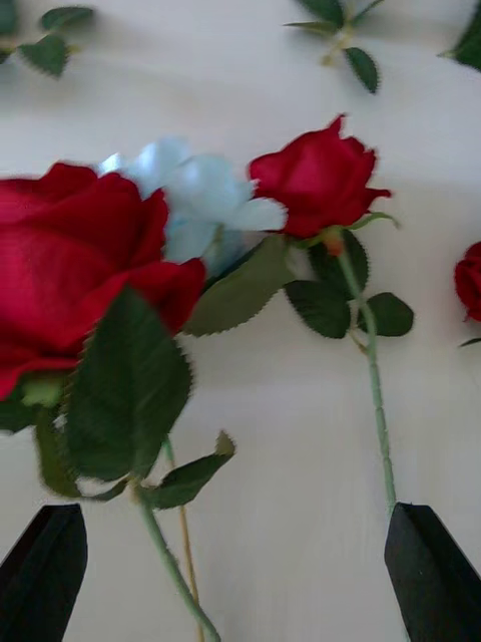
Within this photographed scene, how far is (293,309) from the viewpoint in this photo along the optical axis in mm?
279

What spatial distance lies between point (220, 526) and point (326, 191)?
8.34 inches

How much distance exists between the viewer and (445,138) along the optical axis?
0.35 meters

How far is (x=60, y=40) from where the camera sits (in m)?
0.24

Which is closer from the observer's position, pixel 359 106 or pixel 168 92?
pixel 168 92

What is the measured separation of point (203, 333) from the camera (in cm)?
24.3

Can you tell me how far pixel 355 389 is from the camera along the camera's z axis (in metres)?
0.28

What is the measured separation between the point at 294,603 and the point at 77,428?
0.719ft

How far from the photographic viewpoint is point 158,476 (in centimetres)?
23.7

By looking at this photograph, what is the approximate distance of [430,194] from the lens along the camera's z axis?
1.087ft

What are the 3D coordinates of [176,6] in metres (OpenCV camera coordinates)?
(-0.046, -0.236, 0.291)

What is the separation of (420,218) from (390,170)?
47 millimetres

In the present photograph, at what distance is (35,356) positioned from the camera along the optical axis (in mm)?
120

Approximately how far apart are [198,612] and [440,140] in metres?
0.40

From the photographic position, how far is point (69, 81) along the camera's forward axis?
0.854 ft

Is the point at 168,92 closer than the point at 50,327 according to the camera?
No

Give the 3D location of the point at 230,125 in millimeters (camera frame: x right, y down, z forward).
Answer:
(-5, -144, 288)

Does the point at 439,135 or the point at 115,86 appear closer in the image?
the point at 115,86

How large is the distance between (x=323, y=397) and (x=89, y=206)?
0.21m

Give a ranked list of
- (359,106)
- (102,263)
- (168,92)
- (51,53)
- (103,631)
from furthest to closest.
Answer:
1. (359,106)
2. (168,92)
3. (51,53)
4. (103,631)
5. (102,263)

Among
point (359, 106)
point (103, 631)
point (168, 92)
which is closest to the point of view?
point (103, 631)

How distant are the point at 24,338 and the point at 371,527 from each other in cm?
25.8

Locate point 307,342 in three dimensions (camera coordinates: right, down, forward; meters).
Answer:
(0.049, 0.015, 0.278)
